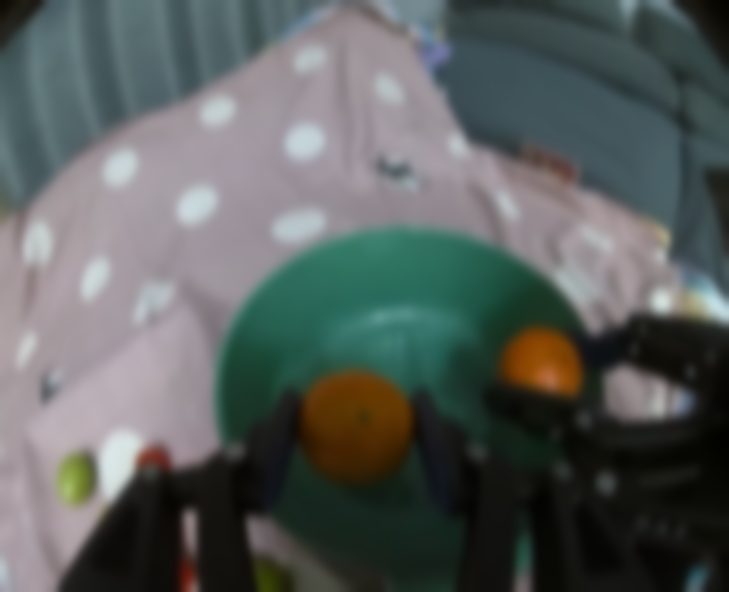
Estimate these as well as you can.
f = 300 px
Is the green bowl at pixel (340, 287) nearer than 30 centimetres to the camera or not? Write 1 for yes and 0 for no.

1

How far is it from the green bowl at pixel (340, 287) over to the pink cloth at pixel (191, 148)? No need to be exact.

Approximately 41 centimetres.

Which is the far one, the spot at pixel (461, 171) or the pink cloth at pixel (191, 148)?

The spot at pixel (461, 171).

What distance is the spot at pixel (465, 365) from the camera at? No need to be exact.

Approximately 21 centimetres.

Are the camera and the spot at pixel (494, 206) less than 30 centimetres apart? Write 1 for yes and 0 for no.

0

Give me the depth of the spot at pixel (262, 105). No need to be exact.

Approximately 43 centimetres.

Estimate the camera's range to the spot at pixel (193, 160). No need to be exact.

Approximately 40 centimetres.

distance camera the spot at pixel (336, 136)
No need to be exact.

Approximately 44 centimetres.

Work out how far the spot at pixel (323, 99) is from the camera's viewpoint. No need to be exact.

Approximately 44 centimetres.

